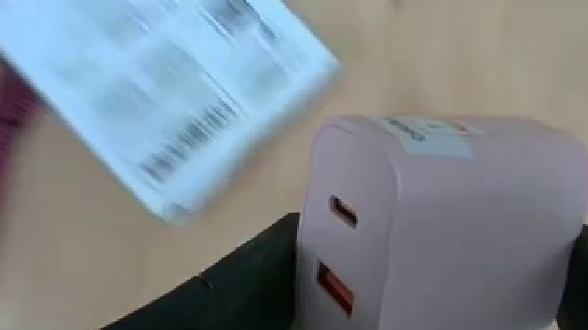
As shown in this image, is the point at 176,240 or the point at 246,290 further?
the point at 176,240

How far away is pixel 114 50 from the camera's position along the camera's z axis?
0.178 metres

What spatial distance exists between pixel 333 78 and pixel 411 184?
12.7 cm

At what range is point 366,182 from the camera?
0.241 feet

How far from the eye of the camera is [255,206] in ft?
0.641

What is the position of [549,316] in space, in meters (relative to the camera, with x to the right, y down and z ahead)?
(0.048, 0.028, 0.089)

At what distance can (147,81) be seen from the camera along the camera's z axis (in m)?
0.177

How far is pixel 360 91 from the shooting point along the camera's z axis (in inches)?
7.50

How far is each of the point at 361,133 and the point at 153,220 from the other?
14.2 cm

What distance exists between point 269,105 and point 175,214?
0.157ft

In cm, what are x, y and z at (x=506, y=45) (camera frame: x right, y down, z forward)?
(8.1, -4.6, 18.3)

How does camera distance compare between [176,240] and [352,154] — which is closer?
[352,154]

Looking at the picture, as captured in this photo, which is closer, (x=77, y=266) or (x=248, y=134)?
(x=248, y=134)

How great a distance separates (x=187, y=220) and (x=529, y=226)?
0.471ft

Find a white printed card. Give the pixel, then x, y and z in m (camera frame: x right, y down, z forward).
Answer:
(129, 50), at (-0.055, -0.039, 0.178)

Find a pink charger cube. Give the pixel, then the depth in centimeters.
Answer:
(441, 246), 7.5 centimeters

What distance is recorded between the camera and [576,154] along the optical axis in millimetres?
82

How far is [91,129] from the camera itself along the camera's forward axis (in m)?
0.175

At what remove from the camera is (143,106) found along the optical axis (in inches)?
6.92
